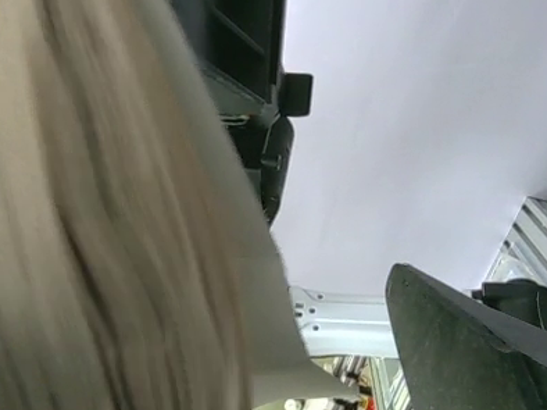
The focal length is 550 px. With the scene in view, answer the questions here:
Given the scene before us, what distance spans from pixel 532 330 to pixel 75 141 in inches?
3.32

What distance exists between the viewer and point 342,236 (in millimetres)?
840

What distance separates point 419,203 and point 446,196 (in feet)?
0.12

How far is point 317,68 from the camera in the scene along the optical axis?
0.74 meters

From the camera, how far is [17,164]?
0.241ft

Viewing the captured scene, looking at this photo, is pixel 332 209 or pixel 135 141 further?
pixel 332 209

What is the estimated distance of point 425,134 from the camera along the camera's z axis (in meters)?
0.77

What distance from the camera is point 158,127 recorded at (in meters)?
0.08

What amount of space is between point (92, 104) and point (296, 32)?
2.236 ft

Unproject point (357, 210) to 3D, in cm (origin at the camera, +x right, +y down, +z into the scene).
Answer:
(12.4, 0.8, 82.0)

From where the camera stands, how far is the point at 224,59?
211 mm

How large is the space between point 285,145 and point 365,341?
0.24 m

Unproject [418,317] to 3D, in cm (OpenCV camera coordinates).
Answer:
(3.3, 2.6, 12.7)

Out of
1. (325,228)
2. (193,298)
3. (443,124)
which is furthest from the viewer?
(325,228)

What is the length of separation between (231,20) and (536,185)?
68.6 centimetres

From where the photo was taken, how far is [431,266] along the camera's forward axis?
85.1 centimetres

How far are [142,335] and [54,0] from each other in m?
0.05

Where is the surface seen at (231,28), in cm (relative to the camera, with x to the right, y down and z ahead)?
(-1.6, -6.6, 20.4)

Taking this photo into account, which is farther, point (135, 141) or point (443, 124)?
point (443, 124)

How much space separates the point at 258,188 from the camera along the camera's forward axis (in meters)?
0.34

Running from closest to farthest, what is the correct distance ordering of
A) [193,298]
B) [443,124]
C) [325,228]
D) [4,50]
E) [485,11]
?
[4,50], [193,298], [485,11], [443,124], [325,228]

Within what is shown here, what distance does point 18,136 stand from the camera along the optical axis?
72mm
